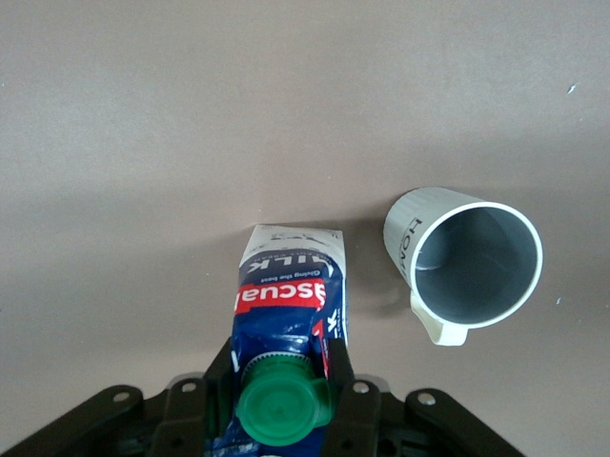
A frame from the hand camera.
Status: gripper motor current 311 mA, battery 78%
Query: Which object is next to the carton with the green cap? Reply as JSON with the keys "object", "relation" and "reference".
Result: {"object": "white mug", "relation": "next to", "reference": "carton with the green cap"}
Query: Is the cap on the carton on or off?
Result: On, closed
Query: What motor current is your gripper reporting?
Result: 311 mA
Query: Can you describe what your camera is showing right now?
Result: A blue and white milk carton with a green cap sits between the black gripper fingers, with a white mug beside it on a plain greyish surface.
Query: How far does the spot at (385,61) lie from the point of view of this shot? (Unit: centimetres)
Result: 28.6 cm
